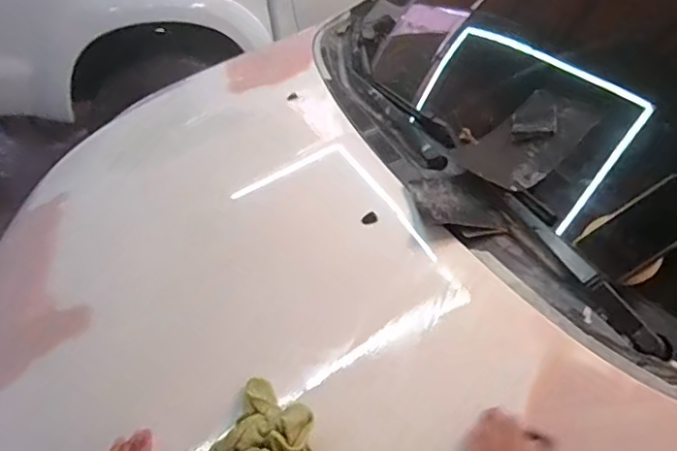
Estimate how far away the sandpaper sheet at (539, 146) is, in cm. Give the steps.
Edges: (483, 179), (583, 102)
Actual size ≈ 20.8 cm
Size in the image = sqrt((583 - 483)^2 + (179 - 102)^2) = 126 px
Focal length ≈ 550 px
Distance = focal length * actual size / size in the image = 550 * 20.8 / 126 = 90.8 cm
